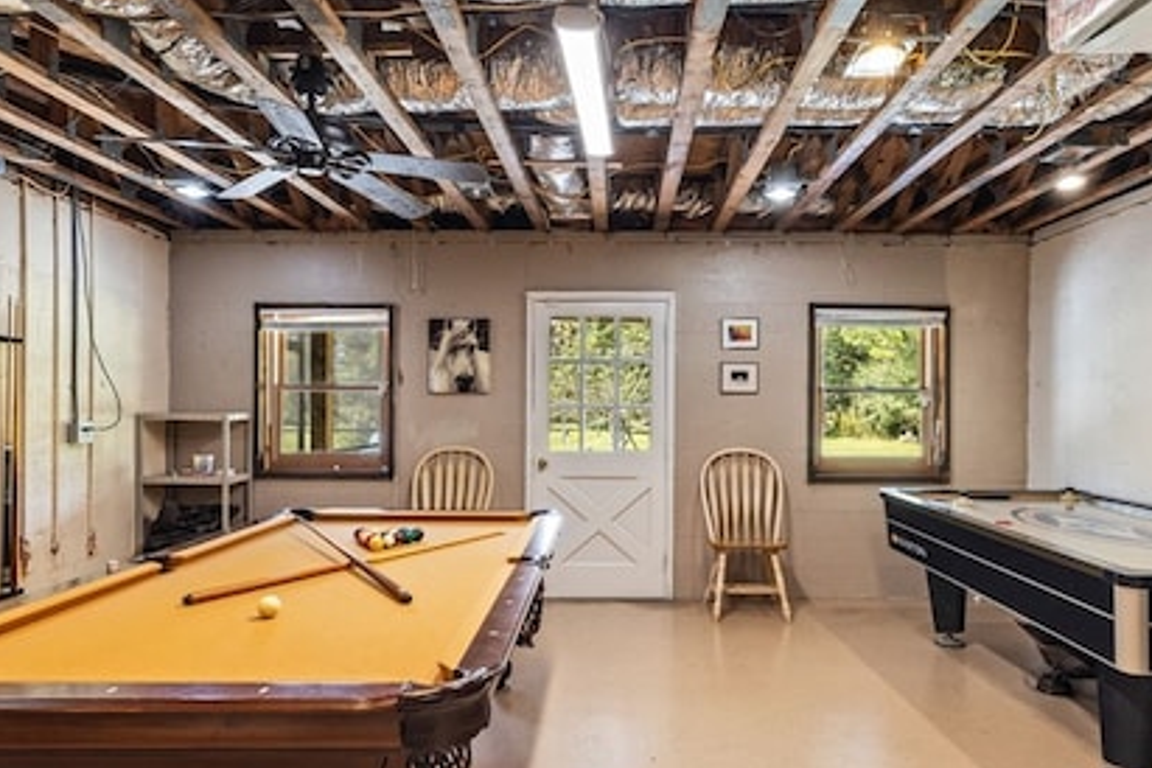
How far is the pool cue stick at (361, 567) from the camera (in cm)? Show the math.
Edge pixels: (297, 520), (411, 602)
True size: about 43.8 cm
Size in the image = sqrt((411 - 297)^2 + (602 - 520)^2) = 140 px
Focal length: about 820 px
Depth = focal length * true size / size in the image = 820 * 43.8 / 140 = 256.5 cm
